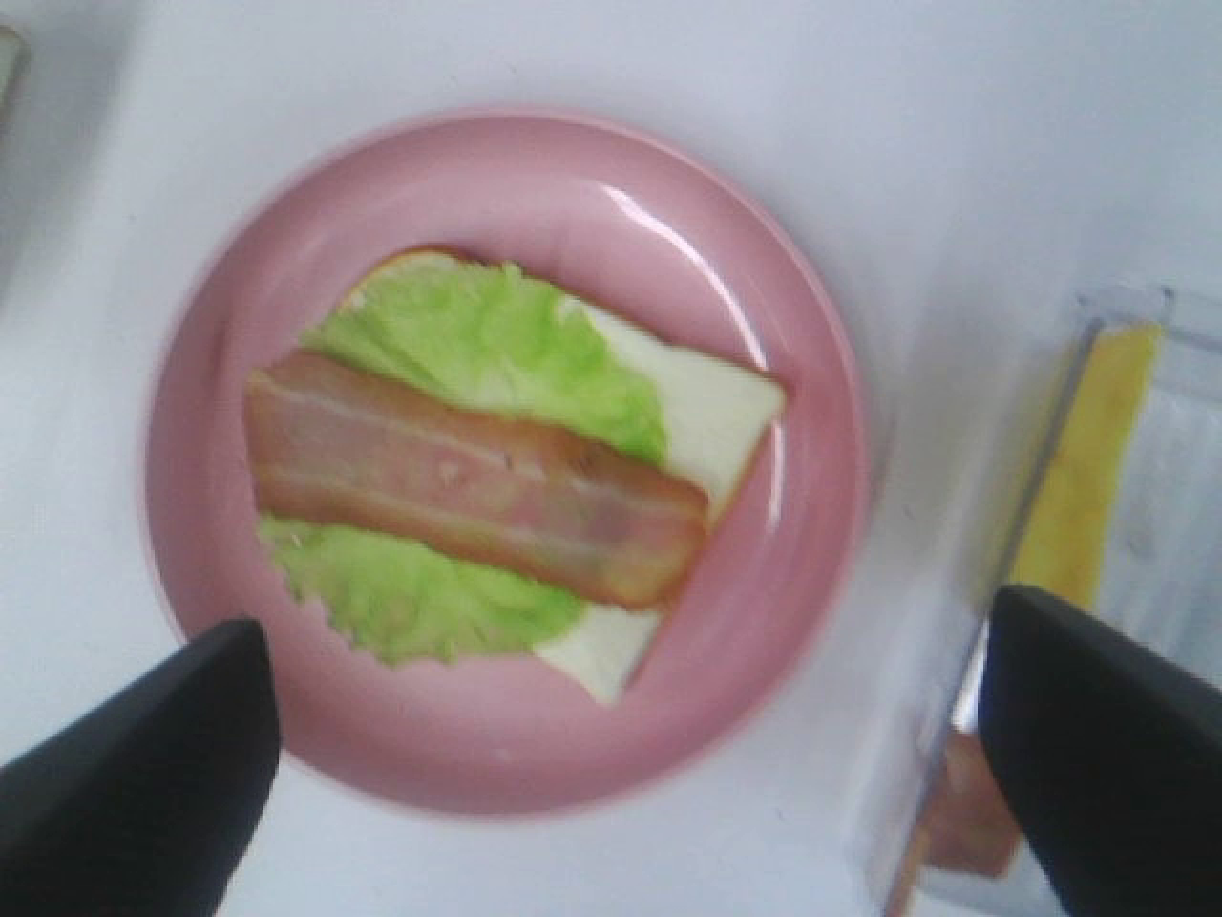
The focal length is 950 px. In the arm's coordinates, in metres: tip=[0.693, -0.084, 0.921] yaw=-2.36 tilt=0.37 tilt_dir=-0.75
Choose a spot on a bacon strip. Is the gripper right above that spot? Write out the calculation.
Bacon strip: pixel (478, 478)
Spot straight below the gripper: (607, 542)
Error right in the picture: about -0.036 m
Error up in the picture: about 0.018 m
Picture right, in the arm's axes = (cos(yaw), sin(yaw)) = (cos(-2.36), sin(-2.36)) = (-0.710, -0.704)
Picture up, in the arm's axes = (-sin(yaw), cos(yaw)) = (0.704, -0.710)
Move = error right * picture right + error up * picture up = -0.036 * (-0.710, -0.704) + 0.018 * (0.704, -0.710) = (0.038, 0.013) m
Goal = tip + move = (0.693, -0.084) + (0.038, 0.013) = (0.731, -0.071) m
Length of the move = sqrt(0.038^2 + 0.013^2) = 0.040 m
Lined up (within 0.02 m)? 0.040 >= 0.02, so no
